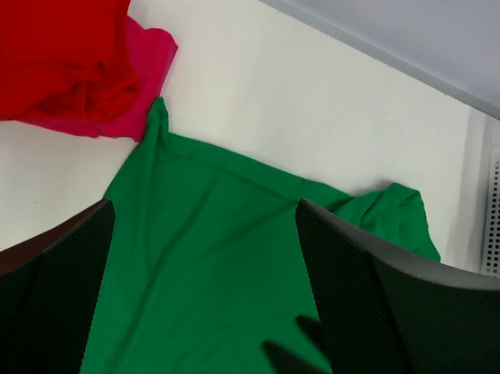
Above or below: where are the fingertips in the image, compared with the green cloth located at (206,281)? above
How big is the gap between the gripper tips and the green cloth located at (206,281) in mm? 366
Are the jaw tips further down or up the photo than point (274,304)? up
